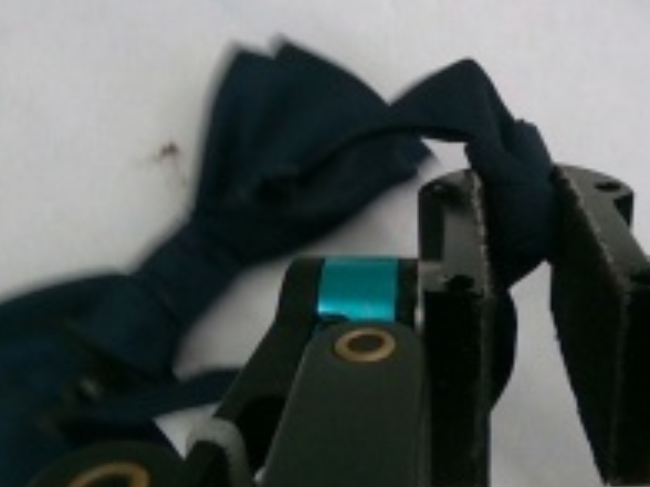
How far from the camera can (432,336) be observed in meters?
0.074

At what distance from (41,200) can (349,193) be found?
0.246ft

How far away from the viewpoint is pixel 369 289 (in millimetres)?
82

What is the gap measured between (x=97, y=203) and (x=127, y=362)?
51 millimetres

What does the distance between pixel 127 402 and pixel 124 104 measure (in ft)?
0.281

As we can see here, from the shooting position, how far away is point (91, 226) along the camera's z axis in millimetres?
176

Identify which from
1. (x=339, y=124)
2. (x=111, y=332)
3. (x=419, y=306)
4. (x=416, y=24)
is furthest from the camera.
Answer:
(x=416, y=24)

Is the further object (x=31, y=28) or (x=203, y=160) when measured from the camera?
(x=31, y=28)

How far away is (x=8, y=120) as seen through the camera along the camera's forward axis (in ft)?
0.627

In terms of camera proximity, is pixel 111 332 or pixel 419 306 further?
pixel 111 332

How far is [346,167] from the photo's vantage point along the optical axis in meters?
0.158

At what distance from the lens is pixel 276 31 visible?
19.4 cm

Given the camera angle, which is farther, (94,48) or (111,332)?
(94,48)

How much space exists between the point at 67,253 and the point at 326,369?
0.124 m

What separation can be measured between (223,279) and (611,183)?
0.092 m

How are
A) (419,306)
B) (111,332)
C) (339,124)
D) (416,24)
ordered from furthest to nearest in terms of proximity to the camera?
1. (416,24)
2. (339,124)
3. (111,332)
4. (419,306)

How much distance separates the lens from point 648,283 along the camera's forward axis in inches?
2.94

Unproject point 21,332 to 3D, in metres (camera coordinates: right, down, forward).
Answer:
(-0.060, 0.018, 0.157)

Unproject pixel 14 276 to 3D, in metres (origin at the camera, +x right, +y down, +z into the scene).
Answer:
(-0.067, 0.007, 0.174)

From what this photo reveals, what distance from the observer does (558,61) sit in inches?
7.09

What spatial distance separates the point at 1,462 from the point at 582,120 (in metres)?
0.141

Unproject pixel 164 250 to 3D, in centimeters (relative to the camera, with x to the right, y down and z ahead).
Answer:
(-3.4, 0.1, 16.4)

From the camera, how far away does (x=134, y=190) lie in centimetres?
17.9
